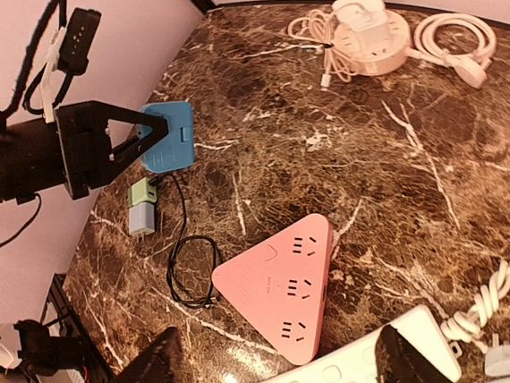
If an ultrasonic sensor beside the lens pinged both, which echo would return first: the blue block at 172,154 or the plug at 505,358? The plug.
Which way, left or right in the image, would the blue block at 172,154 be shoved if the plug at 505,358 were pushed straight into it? Left.
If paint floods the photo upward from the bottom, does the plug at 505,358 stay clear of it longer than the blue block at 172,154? No.
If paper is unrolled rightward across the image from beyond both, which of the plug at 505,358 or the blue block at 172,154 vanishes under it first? The blue block.
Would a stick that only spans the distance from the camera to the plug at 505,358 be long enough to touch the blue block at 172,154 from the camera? No.
